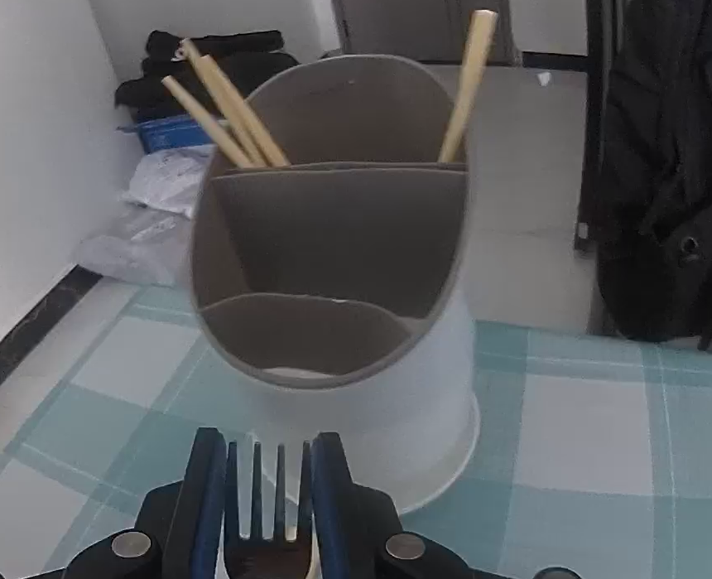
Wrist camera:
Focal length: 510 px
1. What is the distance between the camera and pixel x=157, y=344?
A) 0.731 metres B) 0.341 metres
B) 0.341 metres
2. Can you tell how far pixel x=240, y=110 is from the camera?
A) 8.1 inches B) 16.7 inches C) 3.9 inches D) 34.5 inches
A) 8.1 inches
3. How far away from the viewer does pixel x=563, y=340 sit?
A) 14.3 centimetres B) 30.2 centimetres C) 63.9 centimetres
B) 30.2 centimetres
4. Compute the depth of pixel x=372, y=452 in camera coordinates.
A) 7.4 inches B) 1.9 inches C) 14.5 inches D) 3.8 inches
A) 7.4 inches
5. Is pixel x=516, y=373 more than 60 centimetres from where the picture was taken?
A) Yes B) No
B) No
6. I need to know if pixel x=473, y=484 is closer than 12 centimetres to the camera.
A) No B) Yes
A) No
